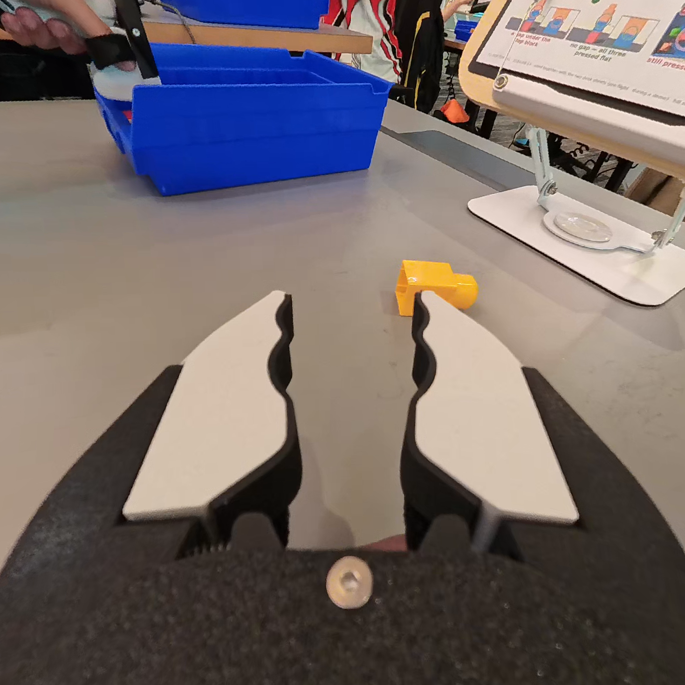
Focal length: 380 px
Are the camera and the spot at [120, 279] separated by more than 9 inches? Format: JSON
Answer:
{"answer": true}
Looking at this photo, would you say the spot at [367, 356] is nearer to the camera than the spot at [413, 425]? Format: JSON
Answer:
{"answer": false}
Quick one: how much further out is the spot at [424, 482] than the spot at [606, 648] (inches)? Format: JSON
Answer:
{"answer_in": 1.1}
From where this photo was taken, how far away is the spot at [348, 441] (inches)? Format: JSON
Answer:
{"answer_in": 8.2}
